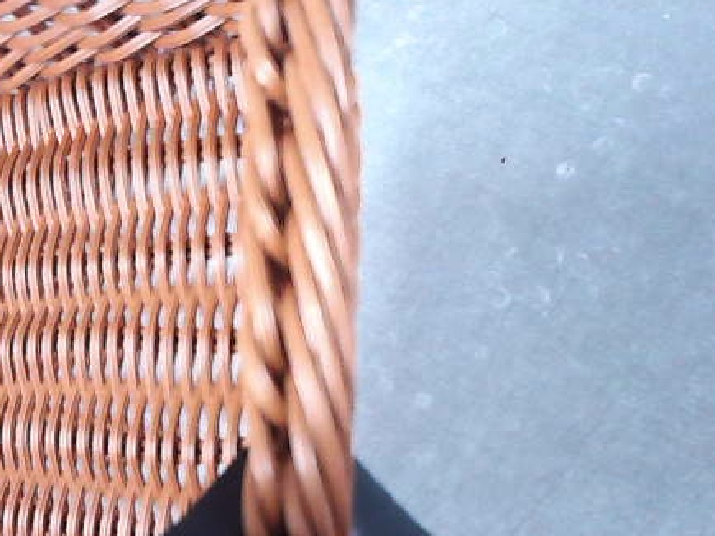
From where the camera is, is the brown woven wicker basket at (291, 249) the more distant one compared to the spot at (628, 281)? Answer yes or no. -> No.
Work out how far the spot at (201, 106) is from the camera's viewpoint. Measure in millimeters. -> Somewhere near 216 millimeters.
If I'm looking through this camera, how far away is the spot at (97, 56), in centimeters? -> It's 22.8 centimeters away.
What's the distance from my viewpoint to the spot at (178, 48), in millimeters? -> The depth is 222 millimeters.
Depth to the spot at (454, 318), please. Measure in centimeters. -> Roughly 47.4 centimeters from the viewpoint.
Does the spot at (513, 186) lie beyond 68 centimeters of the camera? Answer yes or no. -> No.
